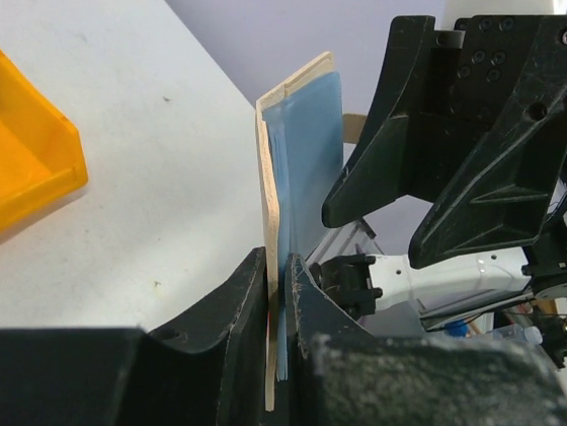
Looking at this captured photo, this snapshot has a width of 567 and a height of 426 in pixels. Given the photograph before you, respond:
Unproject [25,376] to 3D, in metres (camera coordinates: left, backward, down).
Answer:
(0.021, -0.032, 0.013)

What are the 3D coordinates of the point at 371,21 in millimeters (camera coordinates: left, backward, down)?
(-150, -677, -327)

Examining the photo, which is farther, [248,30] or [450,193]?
[248,30]

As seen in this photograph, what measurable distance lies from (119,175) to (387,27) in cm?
49.5

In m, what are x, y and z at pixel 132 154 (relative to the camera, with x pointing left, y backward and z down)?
(0.210, -0.555, -0.081)

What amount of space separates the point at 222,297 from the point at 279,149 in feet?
0.22

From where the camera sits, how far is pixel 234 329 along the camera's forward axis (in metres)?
0.08

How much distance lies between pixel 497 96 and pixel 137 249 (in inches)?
16.87

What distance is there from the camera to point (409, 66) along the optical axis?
0.20 meters

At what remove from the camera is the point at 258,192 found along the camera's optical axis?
694 mm

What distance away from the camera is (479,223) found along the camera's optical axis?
0.18 meters

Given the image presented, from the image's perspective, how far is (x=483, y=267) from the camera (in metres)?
0.49

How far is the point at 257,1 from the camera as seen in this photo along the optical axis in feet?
2.41

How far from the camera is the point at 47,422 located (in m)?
0.03

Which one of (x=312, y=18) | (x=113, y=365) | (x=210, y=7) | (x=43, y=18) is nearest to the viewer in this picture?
(x=113, y=365)

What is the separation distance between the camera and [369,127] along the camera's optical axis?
20.2 cm

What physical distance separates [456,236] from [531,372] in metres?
0.15

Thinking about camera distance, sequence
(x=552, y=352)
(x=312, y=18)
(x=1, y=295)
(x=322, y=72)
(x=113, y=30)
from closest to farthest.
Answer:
1. (x=322, y=72)
2. (x=1, y=295)
3. (x=113, y=30)
4. (x=312, y=18)
5. (x=552, y=352)

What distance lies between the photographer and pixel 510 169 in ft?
0.58

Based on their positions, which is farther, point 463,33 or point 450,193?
point 463,33

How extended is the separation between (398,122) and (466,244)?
2.84 inches

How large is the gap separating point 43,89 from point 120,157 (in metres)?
0.12

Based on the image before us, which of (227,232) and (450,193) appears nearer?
(450,193)
